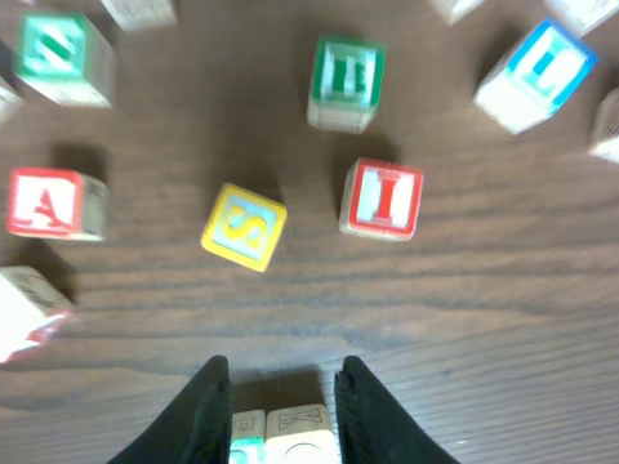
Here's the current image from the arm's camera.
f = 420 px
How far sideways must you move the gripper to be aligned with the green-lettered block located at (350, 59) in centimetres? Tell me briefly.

3.1cm to the right to line up with the green-lettered block located at (350, 59).

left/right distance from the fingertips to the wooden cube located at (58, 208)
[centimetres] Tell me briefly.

9.6cm to the left, roughly.

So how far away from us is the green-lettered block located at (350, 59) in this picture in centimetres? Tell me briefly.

That's 18.5cm.

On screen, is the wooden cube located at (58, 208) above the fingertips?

Yes.

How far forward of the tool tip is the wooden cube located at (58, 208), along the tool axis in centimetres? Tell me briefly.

About 9.7cm along the axis.

